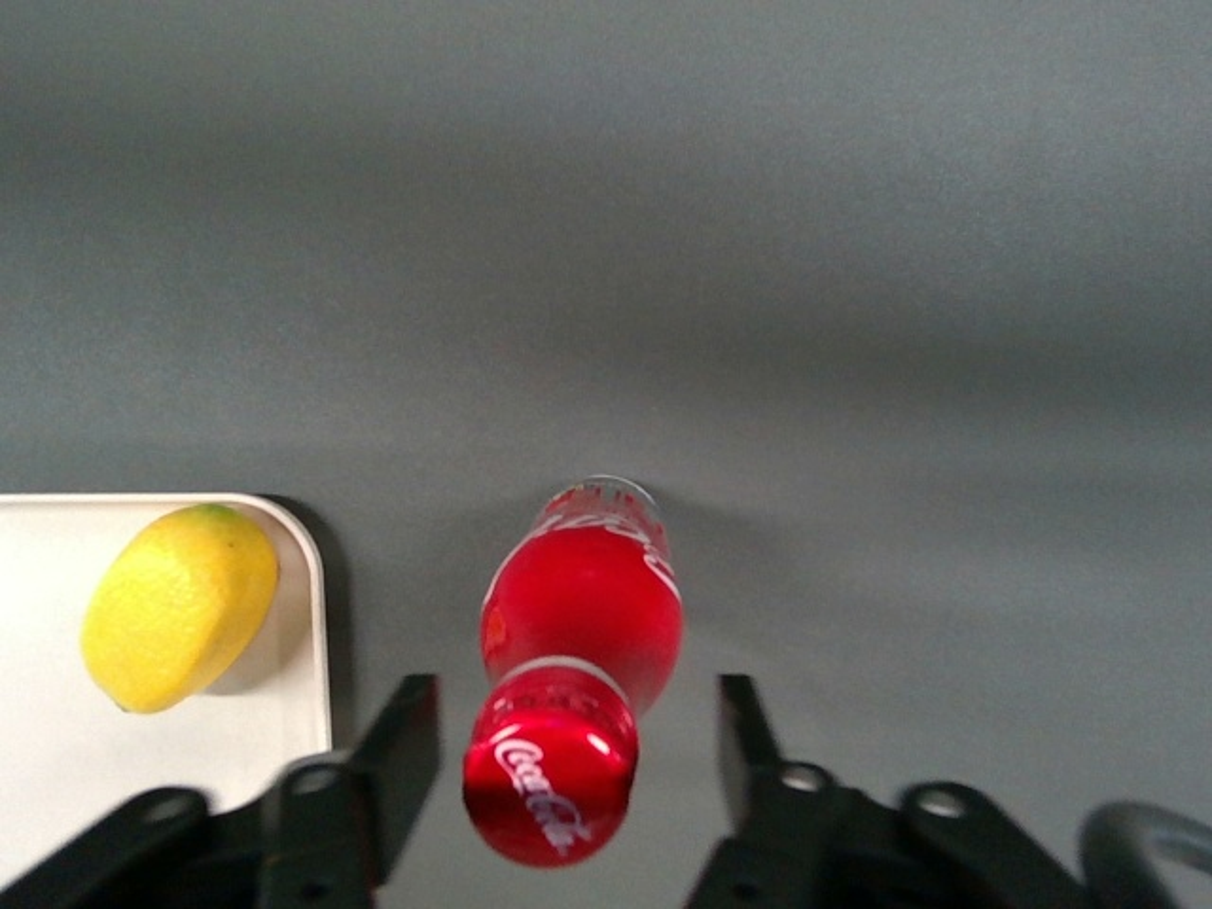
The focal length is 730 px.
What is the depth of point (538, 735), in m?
0.102
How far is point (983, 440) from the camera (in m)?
0.289
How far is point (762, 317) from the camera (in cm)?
28.5
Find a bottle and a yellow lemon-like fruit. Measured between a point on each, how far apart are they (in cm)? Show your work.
Bottle: pixel (582, 605), depth ≈ 14.9 cm
Yellow lemon-like fruit: pixel (178, 606), depth ≈ 23.9 cm
Offset across the image ≈ 13.9 cm
Depth offset = 23.9 - 14.9 = 9.0 cm
Straight-line distance = sqrt(offset across the image^2 + depth offset^2) = sqrt(13.9^2 + 9.0^2) = 16.6 cm
